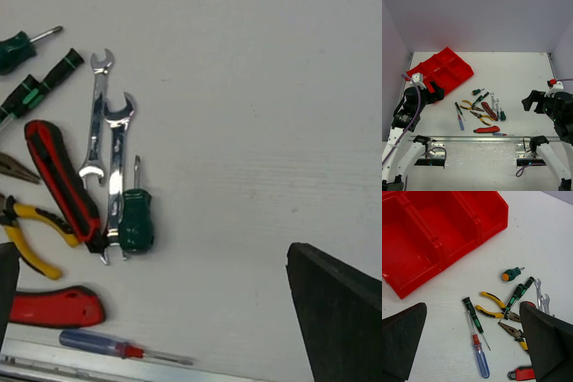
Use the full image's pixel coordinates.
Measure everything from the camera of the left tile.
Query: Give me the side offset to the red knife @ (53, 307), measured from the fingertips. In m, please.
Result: From here, 0.094 m left.
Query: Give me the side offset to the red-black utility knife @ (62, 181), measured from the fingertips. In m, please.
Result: From here, 0.088 m left.
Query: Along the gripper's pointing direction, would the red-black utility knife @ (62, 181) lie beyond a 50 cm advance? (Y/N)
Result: N
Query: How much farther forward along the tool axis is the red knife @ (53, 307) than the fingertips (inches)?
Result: Something like 4.6 in.
